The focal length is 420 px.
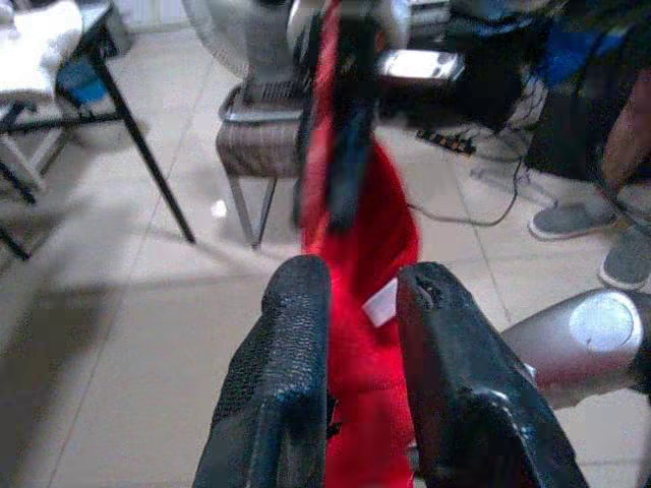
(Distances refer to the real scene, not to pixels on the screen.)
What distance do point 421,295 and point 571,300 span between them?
1.119 feet

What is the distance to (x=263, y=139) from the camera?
3.385ft

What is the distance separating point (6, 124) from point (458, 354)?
31.13 inches

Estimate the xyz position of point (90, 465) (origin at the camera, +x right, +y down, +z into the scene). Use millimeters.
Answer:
(-528, 490, 911)

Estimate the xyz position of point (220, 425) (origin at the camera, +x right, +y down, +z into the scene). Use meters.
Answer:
(-0.015, 0.026, 0.059)

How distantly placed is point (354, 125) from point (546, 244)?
1208 mm

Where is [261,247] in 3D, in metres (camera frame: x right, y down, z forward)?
(-0.205, 0.008, 1.296)

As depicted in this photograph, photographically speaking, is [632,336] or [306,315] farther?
[632,336]

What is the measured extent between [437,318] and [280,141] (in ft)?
3.304

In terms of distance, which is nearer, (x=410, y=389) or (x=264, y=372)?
(x=264, y=372)

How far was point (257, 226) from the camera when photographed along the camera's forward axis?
1338 millimetres

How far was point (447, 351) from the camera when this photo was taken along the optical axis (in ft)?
0.211

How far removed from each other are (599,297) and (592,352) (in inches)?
1.83

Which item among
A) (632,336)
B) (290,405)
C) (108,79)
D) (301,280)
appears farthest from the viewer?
(108,79)

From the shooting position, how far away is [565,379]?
34.2 centimetres

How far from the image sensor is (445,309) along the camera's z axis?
0.072 meters

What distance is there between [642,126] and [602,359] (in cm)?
96.0

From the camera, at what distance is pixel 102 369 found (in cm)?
104.0

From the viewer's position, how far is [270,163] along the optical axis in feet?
3.545

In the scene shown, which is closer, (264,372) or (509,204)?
(264,372)

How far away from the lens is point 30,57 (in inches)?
26.26

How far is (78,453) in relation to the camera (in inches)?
36.47

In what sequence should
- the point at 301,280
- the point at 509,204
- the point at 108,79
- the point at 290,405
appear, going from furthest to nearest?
the point at 509,204
the point at 108,79
the point at 301,280
the point at 290,405
